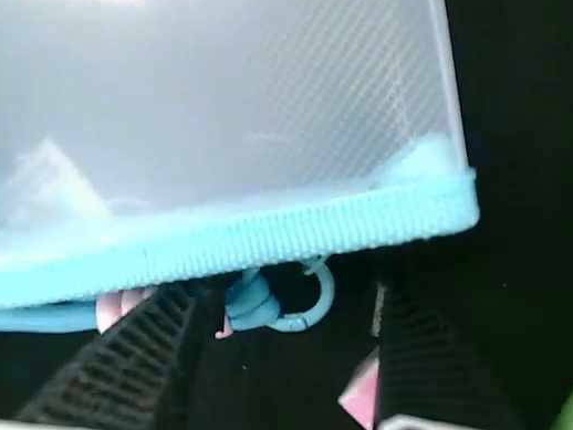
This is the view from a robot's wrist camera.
1. Along the viewing direction, how far away is the pouch at (195, 119)?
A) 2.8 in
B) 4.8 in
B) 4.8 in
2. Say the depth of the spot at (346, 386).
A) 5.1 in
B) 16.1 in
C) 9.1 in
A) 5.1 in
3. dist the pouch at (195, 119) to the spot at (355, 426)?
A) 7.5 in
B) 3.5 in
B) 3.5 in
4. Estimate, in the real 3D scene, the distance from the spot at (281, 346) to the spot at (360, 302).
A) 0.5 in
B) 0.9 in
C) 1.8 in
D) 0.2 in
B) 0.9 in
